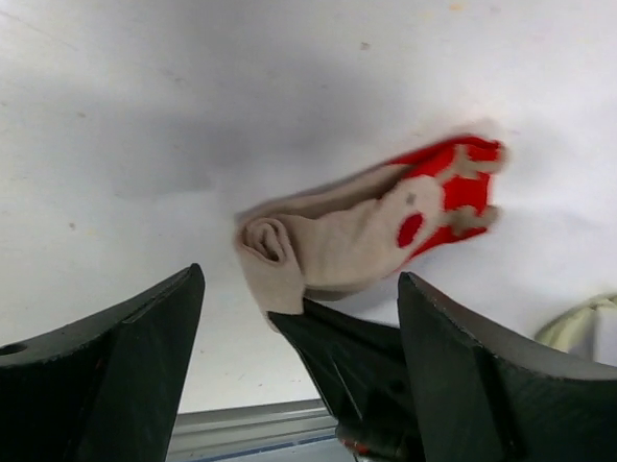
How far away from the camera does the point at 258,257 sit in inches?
7.85

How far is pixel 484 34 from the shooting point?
18.4 cm

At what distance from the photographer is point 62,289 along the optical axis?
19.2 centimetres

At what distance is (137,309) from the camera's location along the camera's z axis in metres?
0.10

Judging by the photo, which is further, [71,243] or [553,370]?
[71,243]

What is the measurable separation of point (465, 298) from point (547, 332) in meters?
0.23

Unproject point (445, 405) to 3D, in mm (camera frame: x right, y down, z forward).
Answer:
(32, 41, 95)

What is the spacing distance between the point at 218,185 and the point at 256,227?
29 millimetres

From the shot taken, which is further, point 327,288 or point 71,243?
point 327,288

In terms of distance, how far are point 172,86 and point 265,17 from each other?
4.2 cm

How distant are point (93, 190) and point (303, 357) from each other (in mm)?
142

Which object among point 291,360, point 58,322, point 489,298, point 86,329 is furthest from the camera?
point 489,298

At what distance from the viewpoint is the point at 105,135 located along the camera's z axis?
152 mm

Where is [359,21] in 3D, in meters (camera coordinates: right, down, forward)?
(0.020, -0.082, 0.159)

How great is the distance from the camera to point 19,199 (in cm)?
15.7

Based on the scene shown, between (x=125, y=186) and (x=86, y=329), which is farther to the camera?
(x=125, y=186)

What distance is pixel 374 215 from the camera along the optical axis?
0.678 ft

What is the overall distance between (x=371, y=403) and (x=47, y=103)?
20.1 centimetres

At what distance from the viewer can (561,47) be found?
0.673ft

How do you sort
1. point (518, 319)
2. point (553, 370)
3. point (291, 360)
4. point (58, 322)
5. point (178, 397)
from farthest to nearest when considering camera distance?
point (518, 319), point (291, 360), point (58, 322), point (178, 397), point (553, 370)

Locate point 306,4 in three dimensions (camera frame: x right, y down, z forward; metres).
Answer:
(-0.001, -0.083, 0.148)

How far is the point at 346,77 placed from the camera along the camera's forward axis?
0.567 ft

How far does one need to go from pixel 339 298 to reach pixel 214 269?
8.3 cm
